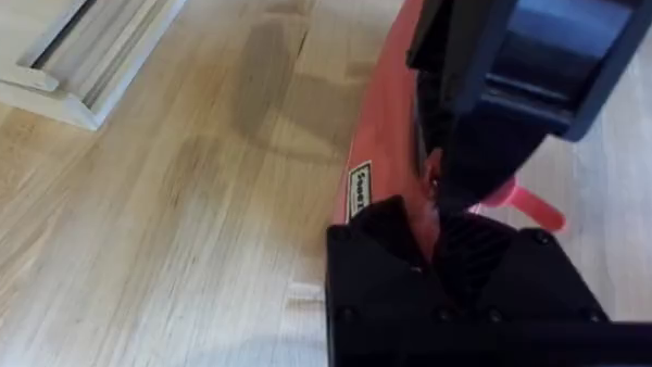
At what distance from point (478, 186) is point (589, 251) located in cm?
17.8

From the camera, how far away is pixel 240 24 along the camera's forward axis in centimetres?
36.9

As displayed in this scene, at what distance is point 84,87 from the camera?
32.4 centimetres

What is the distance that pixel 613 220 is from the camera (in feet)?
0.916

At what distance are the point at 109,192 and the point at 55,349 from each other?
11.2 cm

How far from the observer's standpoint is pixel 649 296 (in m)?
0.258

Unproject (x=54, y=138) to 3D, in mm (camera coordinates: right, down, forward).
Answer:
(-225, -37, 324)

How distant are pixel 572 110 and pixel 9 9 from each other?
390mm

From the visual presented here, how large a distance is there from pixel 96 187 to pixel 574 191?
1.175 feet

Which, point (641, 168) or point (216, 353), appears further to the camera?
point (641, 168)

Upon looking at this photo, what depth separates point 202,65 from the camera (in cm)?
35.1

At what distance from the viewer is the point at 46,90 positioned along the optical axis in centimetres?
29.3

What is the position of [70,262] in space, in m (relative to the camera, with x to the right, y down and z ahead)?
(-0.183, 0.056, 0.280)

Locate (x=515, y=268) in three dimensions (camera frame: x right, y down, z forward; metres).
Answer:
(0.065, 0.029, 0.137)

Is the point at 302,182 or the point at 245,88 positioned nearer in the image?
the point at 302,182

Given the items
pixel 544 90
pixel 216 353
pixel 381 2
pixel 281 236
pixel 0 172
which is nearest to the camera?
pixel 544 90

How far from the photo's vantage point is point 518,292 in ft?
0.420

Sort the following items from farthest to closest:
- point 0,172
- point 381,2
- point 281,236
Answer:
1. point 381,2
2. point 0,172
3. point 281,236

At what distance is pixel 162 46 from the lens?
0.362 metres

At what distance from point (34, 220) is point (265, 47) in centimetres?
23.2

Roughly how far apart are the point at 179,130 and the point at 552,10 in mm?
292

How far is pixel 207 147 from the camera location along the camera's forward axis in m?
0.315

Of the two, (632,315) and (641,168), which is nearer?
(632,315)
